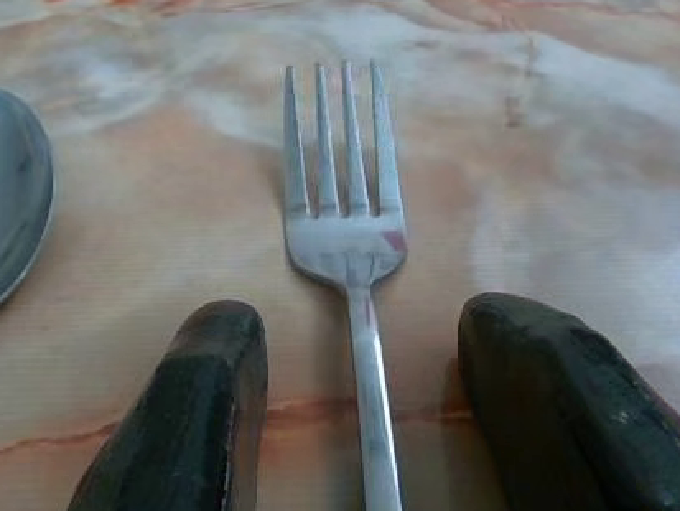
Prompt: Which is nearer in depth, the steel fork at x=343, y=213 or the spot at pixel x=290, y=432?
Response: the spot at pixel x=290, y=432

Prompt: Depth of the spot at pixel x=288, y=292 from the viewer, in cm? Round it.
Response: 12 cm

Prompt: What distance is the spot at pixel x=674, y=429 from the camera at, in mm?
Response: 67 mm

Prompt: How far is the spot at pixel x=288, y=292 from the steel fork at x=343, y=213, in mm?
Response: 22 mm

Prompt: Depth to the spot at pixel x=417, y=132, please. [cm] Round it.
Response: 15 cm

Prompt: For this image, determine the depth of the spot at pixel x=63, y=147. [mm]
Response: 147 mm

